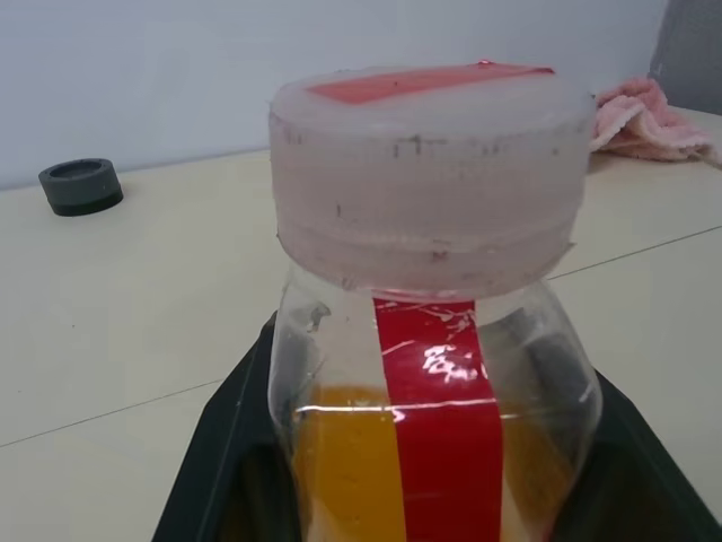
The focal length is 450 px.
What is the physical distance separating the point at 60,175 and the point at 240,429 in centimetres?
49.0

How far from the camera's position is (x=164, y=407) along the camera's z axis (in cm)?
23.4

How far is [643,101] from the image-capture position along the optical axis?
1.792 feet

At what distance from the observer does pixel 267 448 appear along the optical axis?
0.063 m

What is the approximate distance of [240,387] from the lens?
7.0 centimetres

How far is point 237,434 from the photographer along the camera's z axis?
0.063 metres

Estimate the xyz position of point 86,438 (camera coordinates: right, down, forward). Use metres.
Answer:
(-0.137, 0.083, 0.220)

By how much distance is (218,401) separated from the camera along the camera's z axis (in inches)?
2.72

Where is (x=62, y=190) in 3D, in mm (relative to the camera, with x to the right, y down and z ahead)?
(-290, -78, 428)

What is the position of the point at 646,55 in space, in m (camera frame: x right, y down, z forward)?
(0.528, -0.402, 0.829)

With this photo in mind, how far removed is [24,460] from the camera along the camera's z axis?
0.211 meters

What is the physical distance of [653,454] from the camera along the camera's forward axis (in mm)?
65

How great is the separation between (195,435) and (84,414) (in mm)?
214

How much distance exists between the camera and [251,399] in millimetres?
68
